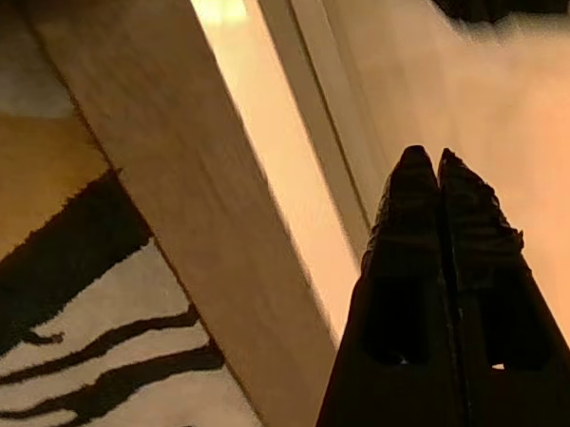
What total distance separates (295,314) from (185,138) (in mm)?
243

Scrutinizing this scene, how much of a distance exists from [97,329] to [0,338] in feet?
0.360

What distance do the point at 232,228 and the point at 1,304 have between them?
10.94 inches

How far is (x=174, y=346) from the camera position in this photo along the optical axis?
757 mm

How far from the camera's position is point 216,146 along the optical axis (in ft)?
2.076

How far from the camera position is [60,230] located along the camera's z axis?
2.254ft

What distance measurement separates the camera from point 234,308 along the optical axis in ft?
2.394

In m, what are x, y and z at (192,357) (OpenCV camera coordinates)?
(-0.108, 0.173, 0.764)

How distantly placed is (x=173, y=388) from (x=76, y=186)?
283mm

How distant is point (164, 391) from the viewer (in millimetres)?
787

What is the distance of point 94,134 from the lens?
0.633 metres

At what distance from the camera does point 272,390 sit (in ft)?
2.574

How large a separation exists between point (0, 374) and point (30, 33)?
0.415 meters

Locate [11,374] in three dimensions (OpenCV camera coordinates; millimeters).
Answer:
(-318, 191, 782)

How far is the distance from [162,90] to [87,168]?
116mm

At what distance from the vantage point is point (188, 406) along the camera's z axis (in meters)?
0.799

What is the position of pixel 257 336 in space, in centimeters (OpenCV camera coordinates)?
(-2.9, 14.7, 74.7)

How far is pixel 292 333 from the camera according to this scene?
740mm
